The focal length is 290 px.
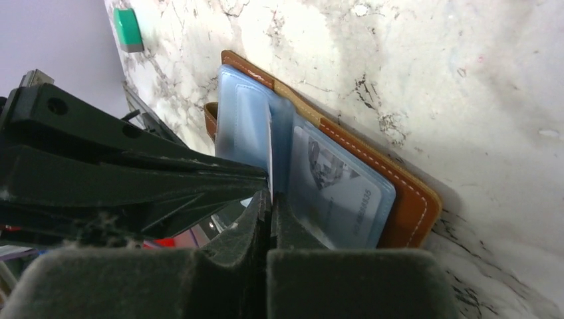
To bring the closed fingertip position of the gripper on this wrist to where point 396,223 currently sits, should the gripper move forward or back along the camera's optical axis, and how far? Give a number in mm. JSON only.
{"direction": "back", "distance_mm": 46}

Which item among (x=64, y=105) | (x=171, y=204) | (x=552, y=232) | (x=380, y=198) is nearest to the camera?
(x=552, y=232)

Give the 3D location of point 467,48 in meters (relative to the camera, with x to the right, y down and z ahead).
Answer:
(0.049, -0.030, 0.076)

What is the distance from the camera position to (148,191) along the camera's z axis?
0.467 feet

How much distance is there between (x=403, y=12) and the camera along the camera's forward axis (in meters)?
0.087

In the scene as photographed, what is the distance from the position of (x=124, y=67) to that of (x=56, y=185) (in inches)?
21.02

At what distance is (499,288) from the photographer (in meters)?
0.088

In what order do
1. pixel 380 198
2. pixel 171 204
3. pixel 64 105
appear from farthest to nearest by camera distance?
pixel 171 204
pixel 64 105
pixel 380 198

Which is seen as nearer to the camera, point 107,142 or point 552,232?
point 552,232

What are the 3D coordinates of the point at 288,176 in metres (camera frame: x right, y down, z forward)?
(0.003, 0.008, 0.152)

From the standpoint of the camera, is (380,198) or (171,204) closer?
(380,198)

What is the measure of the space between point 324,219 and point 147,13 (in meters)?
0.310

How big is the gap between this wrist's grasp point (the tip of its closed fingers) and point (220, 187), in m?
0.034

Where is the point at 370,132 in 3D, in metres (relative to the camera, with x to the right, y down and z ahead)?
(0.034, -0.011, 0.112)

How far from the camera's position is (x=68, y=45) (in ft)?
1.837

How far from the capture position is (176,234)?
0.189 metres

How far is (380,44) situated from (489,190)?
0.186 feet

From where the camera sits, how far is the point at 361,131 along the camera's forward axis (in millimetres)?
115

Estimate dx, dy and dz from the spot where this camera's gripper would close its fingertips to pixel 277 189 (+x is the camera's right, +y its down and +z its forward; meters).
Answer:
(0.001, -0.003, 0.013)

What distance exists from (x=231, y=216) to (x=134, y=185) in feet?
0.514

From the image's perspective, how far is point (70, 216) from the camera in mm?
133

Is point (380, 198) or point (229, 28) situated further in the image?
point (229, 28)

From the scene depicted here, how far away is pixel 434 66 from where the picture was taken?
84mm

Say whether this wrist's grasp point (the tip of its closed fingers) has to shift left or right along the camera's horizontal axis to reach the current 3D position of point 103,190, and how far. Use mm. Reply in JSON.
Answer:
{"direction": "left", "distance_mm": 77}

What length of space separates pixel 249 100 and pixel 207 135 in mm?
123

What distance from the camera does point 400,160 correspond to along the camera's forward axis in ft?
0.343

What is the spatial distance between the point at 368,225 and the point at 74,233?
13.7 centimetres
